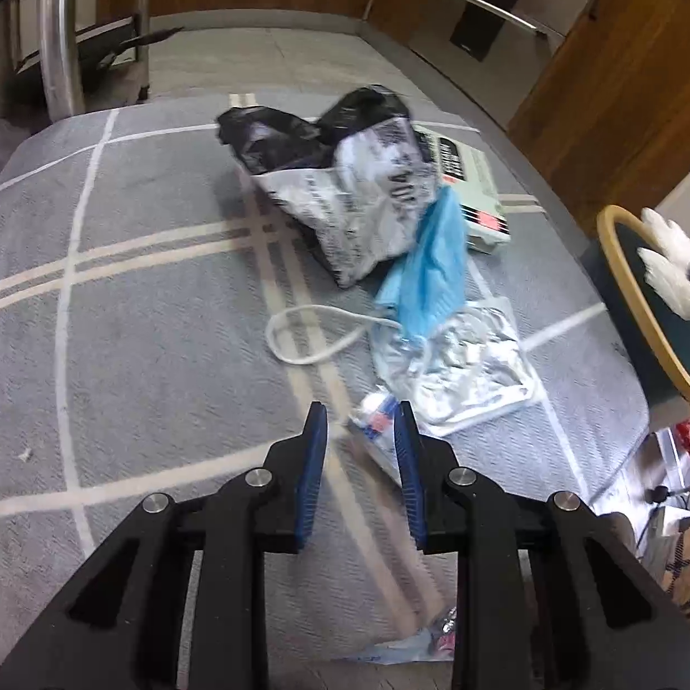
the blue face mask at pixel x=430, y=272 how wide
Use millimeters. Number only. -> 31
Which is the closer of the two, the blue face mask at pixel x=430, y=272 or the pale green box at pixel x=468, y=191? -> blue face mask
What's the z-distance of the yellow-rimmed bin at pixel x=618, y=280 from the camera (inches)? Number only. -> 9.5
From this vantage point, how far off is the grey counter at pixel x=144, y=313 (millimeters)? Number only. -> 140
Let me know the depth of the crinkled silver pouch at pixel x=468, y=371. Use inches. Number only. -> 6.4
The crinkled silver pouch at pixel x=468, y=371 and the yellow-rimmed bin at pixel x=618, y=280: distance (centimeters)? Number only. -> 20.7
